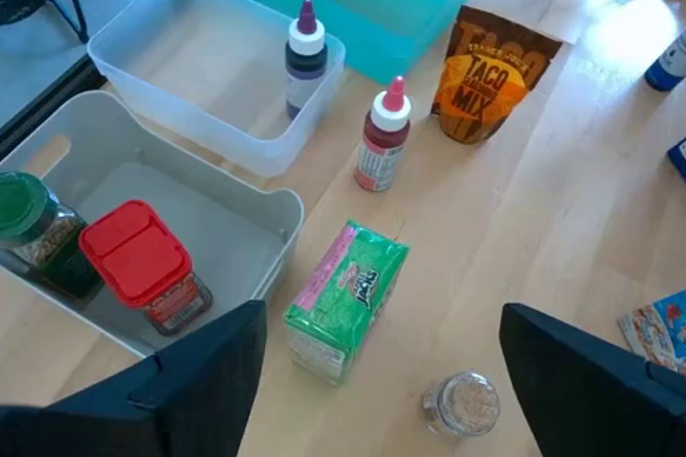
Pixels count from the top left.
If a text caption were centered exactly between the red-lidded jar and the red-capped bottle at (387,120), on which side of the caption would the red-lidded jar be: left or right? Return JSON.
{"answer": "left"}
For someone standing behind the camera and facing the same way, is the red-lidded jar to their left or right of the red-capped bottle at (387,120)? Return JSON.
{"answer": "left"}
